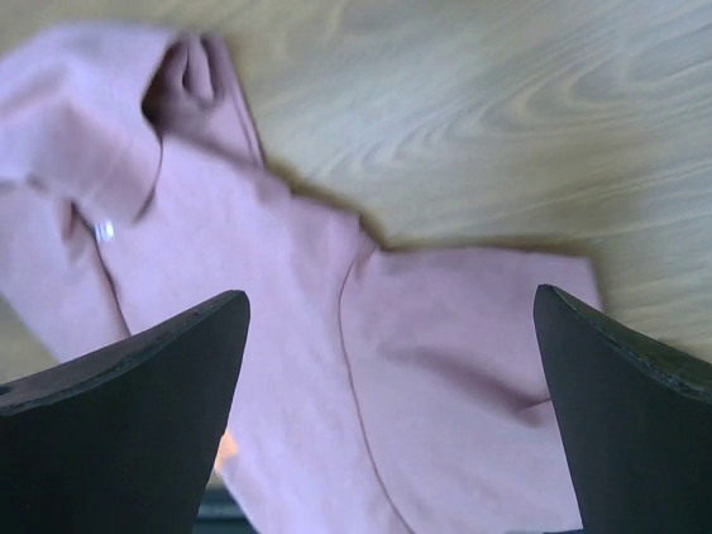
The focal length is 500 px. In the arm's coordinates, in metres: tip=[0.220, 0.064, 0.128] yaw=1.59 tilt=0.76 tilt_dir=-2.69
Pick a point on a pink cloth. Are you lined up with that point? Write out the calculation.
Pink cloth: pixel (392, 413)
Where the gripper would land if lowered straight down: (475, 233)
Gap right in the picture ≈ -0.049 m
Gap up in the picture ≈ -0.111 m
Picture right, in the arm's axes = (cos(yaw), sin(yaw)) = (cos(1.59), sin(1.59)) = (-0.019, 1.000)
Picture up, in the arm's axes = (-sin(yaw), cos(yaw)) = (-1.000, -0.019)
Move = gap right × picture right + gap up × picture up = -0.049 × (-0.019, 1.000) + (-0.111) × (-1.000, -0.019) = (0.112, -0.047) m
Goal = tip + move = (0.220, 0.064) + (0.112, -0.047) = (0.332, 0.017) m
Distance to move = √(0.112² + (-0.047)²) = 0.121 m
Lined up (within 0.02 m)? 0.121 ≥ 0.02, so no
